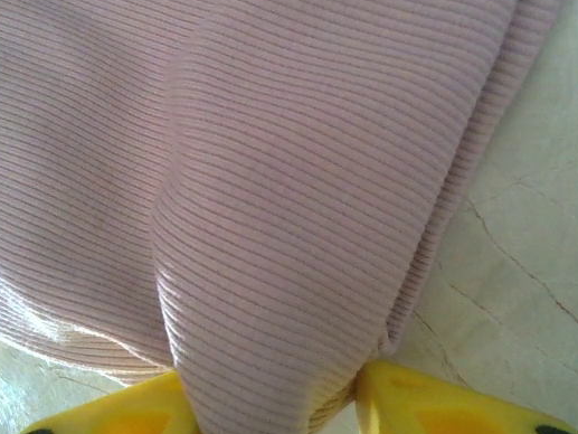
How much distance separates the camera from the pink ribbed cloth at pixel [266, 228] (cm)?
7 centimetres
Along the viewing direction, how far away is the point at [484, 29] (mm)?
74 millimetres
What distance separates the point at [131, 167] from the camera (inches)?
4 inches
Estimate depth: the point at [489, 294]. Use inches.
3 inches
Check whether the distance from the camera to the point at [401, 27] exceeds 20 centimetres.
No
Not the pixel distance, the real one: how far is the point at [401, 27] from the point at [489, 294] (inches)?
2 inches
